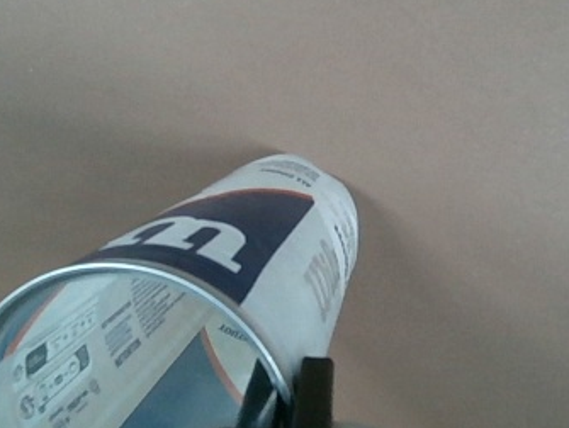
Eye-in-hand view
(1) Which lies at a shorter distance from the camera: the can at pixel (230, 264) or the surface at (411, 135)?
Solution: The can at pixel (230, 264).
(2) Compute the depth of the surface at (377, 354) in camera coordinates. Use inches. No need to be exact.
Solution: 14 in.
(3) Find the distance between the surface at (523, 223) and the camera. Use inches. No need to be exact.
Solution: 13 in.
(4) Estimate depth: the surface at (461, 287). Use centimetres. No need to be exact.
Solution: 35 cm.
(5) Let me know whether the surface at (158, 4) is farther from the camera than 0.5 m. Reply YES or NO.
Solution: NO.
